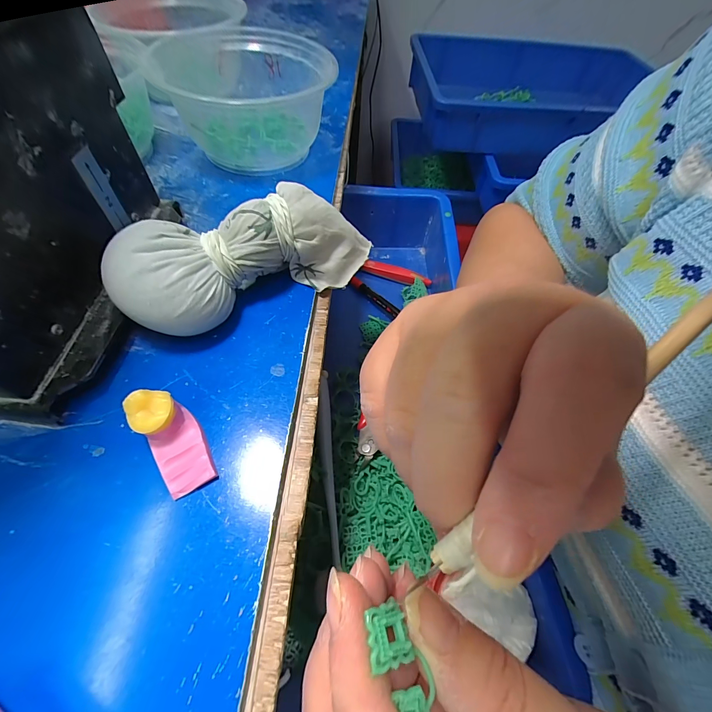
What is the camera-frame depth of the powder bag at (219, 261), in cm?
19.3
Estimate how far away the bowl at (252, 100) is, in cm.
27.7
